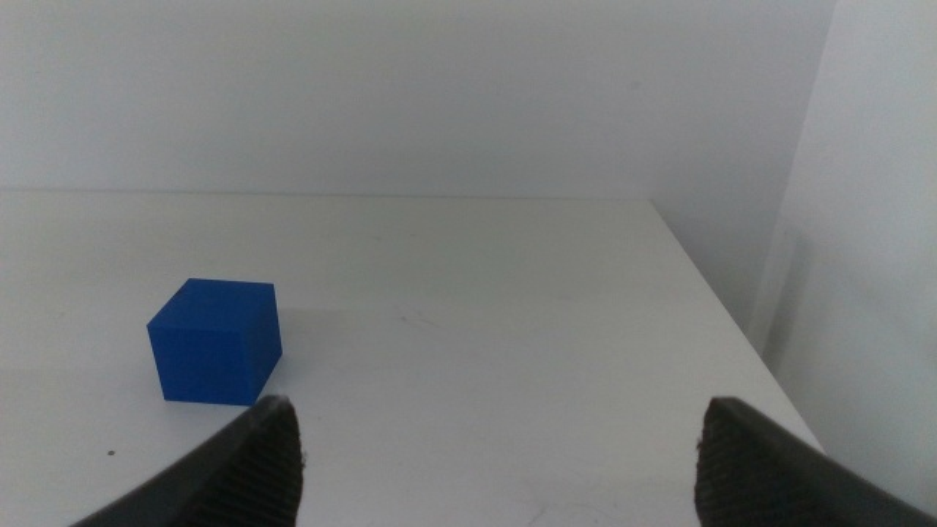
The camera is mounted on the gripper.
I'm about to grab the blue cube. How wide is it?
~7.4 cm.
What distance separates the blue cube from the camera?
~35.1 cm.
